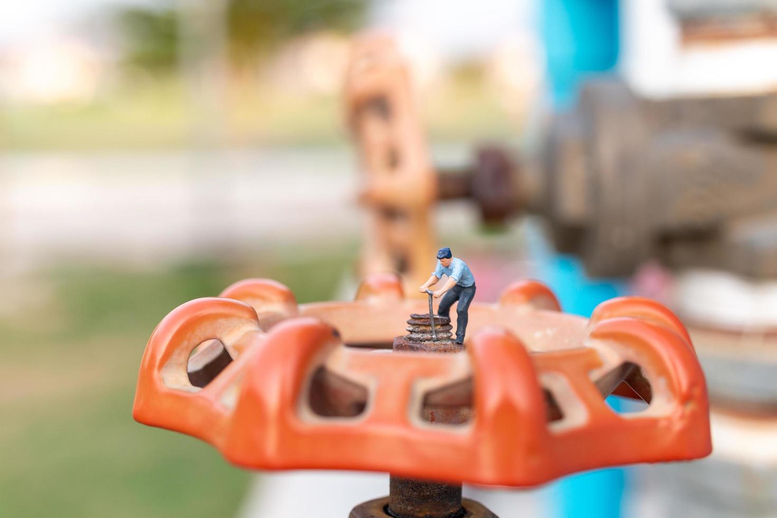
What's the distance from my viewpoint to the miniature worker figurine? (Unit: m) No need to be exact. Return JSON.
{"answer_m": 0.25}
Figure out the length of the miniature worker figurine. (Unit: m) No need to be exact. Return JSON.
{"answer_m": 0.02}
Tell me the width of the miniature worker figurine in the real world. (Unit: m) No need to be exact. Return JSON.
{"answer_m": 0.01}
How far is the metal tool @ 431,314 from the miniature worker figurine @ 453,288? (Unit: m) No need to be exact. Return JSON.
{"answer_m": 0.01}
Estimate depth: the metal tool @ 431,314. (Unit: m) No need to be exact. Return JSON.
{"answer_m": 0.24}
